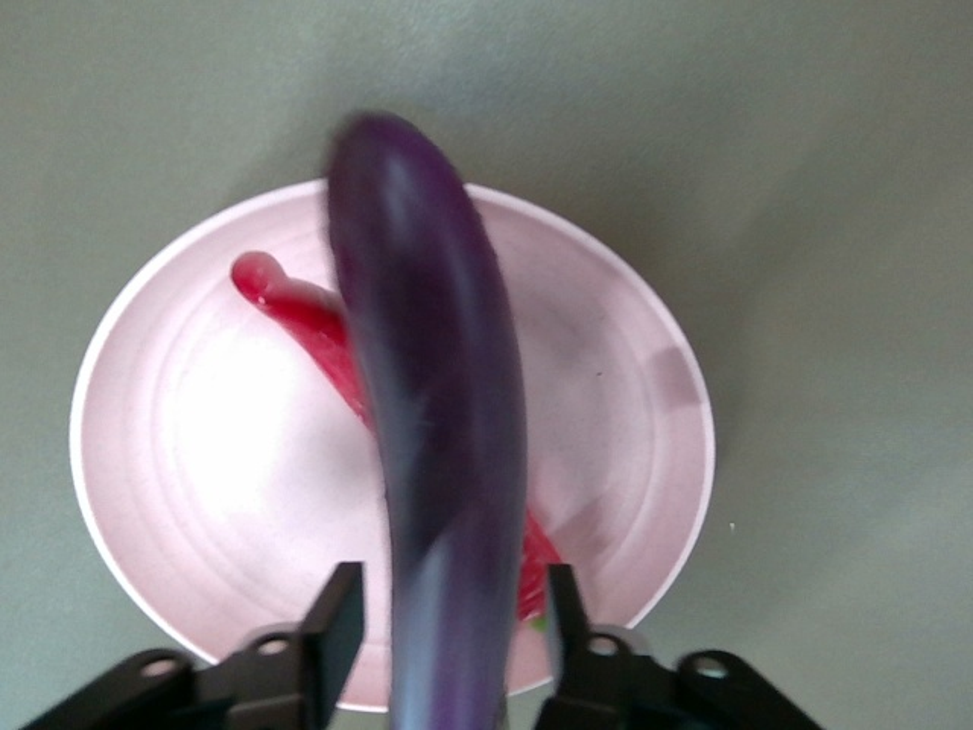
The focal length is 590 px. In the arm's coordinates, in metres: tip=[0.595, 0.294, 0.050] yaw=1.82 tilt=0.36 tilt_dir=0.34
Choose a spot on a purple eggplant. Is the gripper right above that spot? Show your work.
Purple eggplant: pixel (420, 282)
Spot straight below the gripper: (454, 594)
Error right in the picture: about -0.004 m
Error up in the picture: about 0.091 m
Picture right, in the arm's axes = (cos(yaw), sin(yaw)) = (cos(1.82), sin(1.82)) = (-0.247, 0.969)
Picture up, in the arm's axes = (-sin(yaw), cos(yaw)) = (-0.969, -0.247)
Move = error right * picture right + error up * picture up = -0.004 * (-0.247, 0.969) + 0.091 * (-0.969, -0.247) = (-0.087, -0.026) m
Target = tip + move = (0.595, 0.294) + (-0.087, -0.026) = (0.508, 0.268) m
Length of the move = sqrt((-0.087)^2 + (-0.026)^2) = 0.091 m
Lined up (within 0.02 m)? 0.091 >= 0.02, so no
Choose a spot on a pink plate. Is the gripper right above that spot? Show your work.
Pink plate: pixel (228, 478)
Spot straight below the gripper: (454, 594)
Error right in the picture: about -0.080 m
Error up in the picture: about 0.007 m
Picture right, in the arm's axes = (cos(yaw), sin(yaw)) = (cos(1.82), sin(1.82)) = (-0.247, 0.969)
Picture up, in the arm's axes = (-sin(yaw), cos(yaw)) = (-0.969, -0.247)
Move = error right * picture right + error up * picture up = -0.080 * (-0.247, 0.969) + 0.007 * (-0.969, -0.247) = (0.013, -0.079) m
Target = tip + move = (0.595, 0.294) + (0.013, -0.079) = (0.608, 0.215) m
Length of the move = sqrt(0.013^2 + (-0.079)^2) = 0.080 m
Lined up (within 0.02 m)? 0.080 >= 0.02, so no
